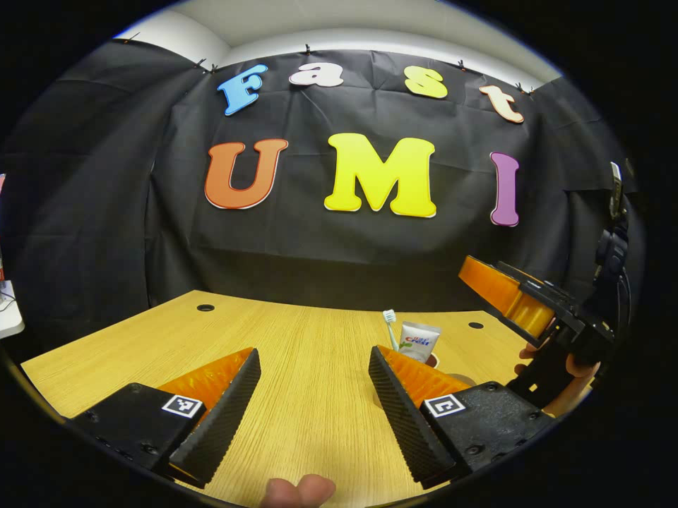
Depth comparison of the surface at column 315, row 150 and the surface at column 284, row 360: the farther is the surface at column 315, row 150.
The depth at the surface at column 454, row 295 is 0.686 m.
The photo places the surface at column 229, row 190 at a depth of 0.644 m.
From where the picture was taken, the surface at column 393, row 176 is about 0.642 m away.
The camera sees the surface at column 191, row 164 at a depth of 0.605 m.
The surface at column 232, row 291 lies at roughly 0.672 m from the camera.
